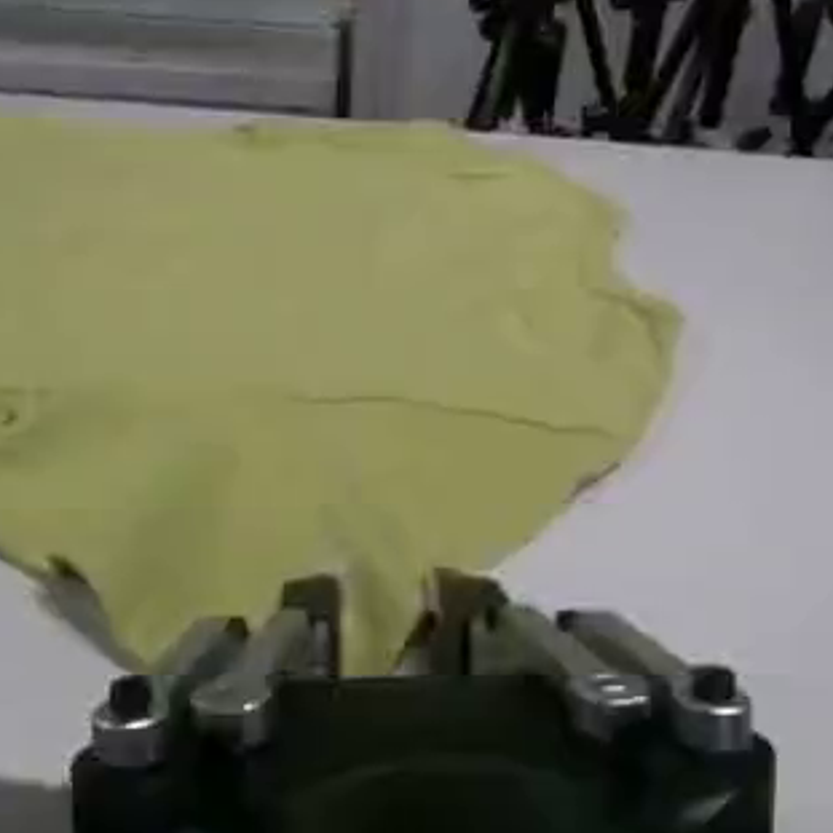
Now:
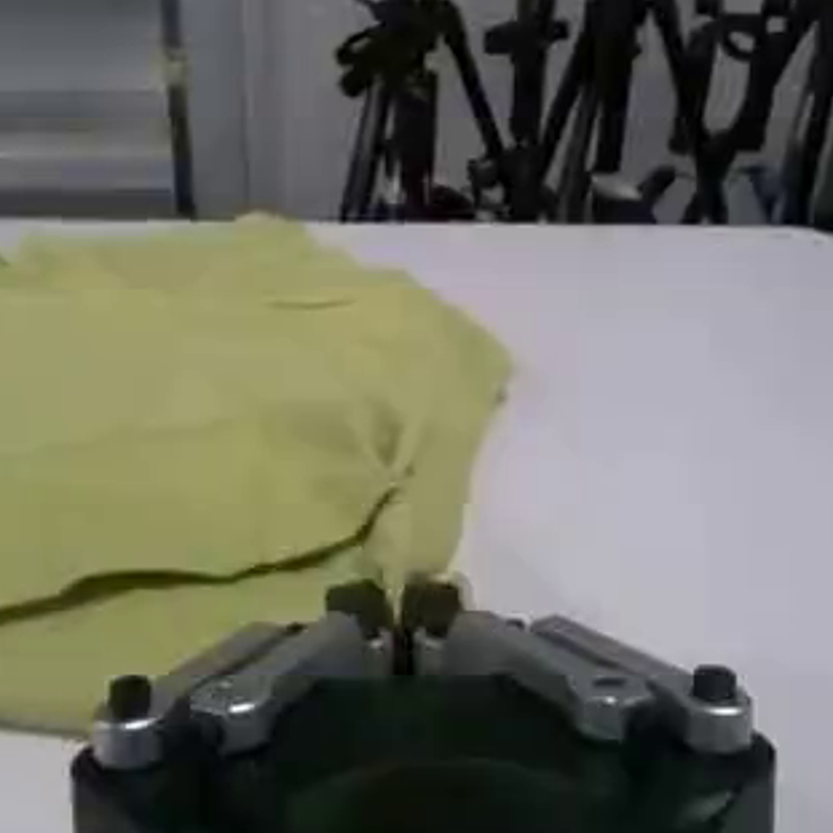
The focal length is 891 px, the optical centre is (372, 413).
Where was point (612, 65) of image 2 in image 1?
[724, 28]
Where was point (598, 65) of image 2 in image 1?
[711, 27]
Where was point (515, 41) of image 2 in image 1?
out of view
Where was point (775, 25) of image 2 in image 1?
out of view
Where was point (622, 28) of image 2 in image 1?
out of view
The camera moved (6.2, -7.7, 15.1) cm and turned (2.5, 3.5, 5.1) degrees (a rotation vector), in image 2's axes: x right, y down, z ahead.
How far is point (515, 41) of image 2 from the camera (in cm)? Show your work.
Same point in image 1: out of view, so can't triangulate
Depth by eye ≈ 105.0 cm
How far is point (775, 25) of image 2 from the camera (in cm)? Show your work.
Same point in image 1: out of view, so can't triangulate
Depth by eye ≈ 118.1 cm
